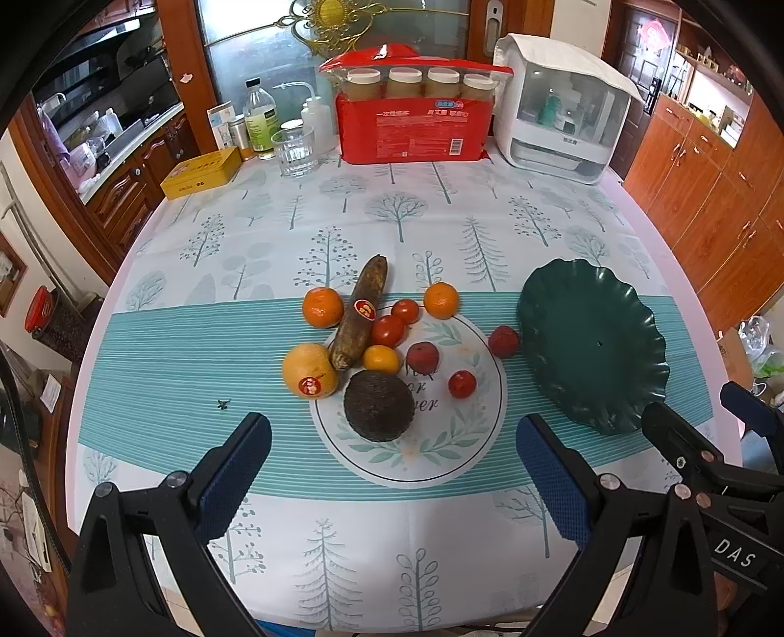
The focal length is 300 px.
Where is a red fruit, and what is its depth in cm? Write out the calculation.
Position in the image: (503, 341)
Opposite edges: (492, 354), (516, 330)
Span in pixels = √((516 - 492)² + (354 - 330)²) = 34 px
Actual span ≈ 3.6 cm
Depth = focal length × actual span / span in pixels = 300 × 3.6 / 34 = 31.8 cm
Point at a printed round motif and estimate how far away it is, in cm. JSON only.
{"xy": [441, 441], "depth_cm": 27.6}
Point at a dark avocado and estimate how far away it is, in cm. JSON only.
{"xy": [378, 413], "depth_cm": 23.6}
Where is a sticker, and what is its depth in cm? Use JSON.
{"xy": [310, 386], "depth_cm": 26.4}
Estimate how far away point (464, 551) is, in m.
0.219
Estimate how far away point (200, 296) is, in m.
0.367
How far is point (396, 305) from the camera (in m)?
0.329
